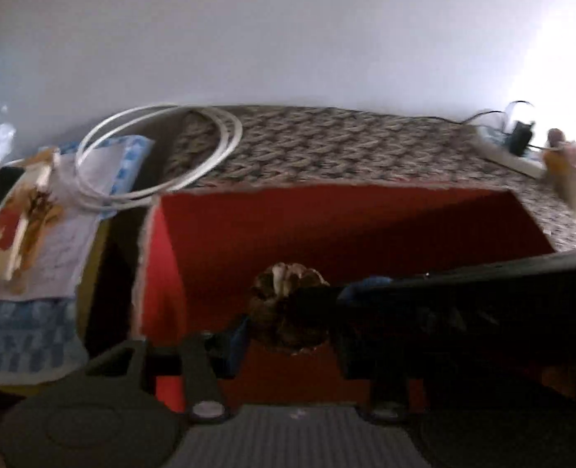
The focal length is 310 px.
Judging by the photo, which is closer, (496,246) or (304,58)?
(496,246)

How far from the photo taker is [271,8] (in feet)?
1.337

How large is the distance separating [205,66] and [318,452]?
55.8 centimetres

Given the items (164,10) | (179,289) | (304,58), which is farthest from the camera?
(304,58)

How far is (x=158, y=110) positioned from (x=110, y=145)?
0.388 feet

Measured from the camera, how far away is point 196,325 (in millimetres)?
238

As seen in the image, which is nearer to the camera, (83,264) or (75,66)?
(83,264)

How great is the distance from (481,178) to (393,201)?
383mm

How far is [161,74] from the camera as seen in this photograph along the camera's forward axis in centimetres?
46.0

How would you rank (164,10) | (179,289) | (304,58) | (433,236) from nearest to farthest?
(179,289) < (433,236) < (164,10) < (304,58)

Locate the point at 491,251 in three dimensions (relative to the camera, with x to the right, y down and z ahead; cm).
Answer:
(20.4, 1.6, 26.2)

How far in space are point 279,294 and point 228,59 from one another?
18.51 inches

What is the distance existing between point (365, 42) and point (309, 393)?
21.59 inches

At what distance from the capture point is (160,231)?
6.78 inches

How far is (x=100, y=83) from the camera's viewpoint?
437 mm

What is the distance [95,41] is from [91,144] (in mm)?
189

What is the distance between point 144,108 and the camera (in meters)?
0.494

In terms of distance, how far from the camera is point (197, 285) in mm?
231

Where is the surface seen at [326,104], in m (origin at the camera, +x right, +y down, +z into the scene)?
(0.072, -0.252, 0.557)

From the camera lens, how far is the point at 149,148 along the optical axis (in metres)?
0.462

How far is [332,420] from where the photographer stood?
0.055 m

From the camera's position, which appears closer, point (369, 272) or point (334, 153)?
point (369, 272)

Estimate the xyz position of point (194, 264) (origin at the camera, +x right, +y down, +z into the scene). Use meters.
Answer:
(-0.067, 0.021, 0.211)
